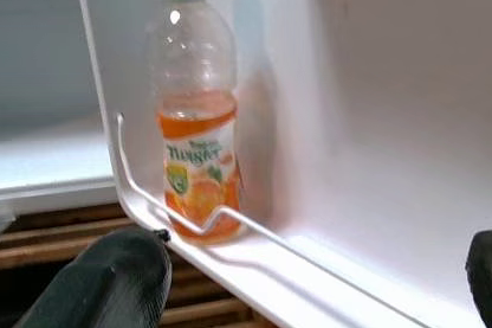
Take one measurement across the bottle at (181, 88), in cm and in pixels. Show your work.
Physical size ≈ 5.7 cm
Opposite edges: (152, 90), (234, 87)
Size in pixels = √((234 - 152)² + (90 - 87)²) = 82 px
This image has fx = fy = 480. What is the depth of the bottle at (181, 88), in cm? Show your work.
Distance from the camera = focal length · physical size / size in pixels = 480 · 5.7 / 82 = 33.4 cm
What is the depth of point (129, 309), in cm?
7.8
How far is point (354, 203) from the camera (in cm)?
30.8
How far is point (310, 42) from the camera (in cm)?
29.2
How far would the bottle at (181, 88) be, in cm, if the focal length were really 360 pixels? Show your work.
Distance from the camera = focal length · physical size / size in pixels = 360 · 5.7 / 82 = 25.0 cm
